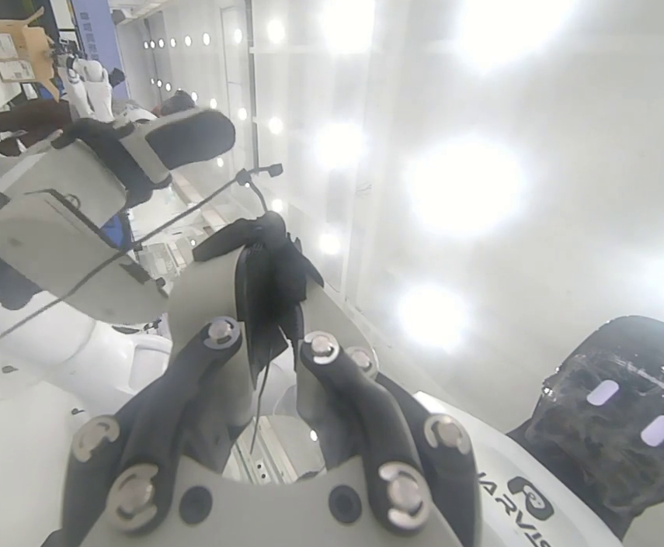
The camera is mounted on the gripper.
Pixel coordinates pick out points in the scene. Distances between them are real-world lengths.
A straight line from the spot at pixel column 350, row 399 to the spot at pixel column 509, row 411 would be 4.5m long.
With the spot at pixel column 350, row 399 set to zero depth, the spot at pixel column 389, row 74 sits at 3.7m.
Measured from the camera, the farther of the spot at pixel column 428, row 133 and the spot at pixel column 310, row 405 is the spot at pixel column 428, row 133.
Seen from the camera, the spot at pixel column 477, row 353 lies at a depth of 4.1m.
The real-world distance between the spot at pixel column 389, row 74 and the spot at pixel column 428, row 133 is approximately 0.8m.
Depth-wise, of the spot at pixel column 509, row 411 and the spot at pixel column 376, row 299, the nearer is the spot at pixel column 509, row 411.
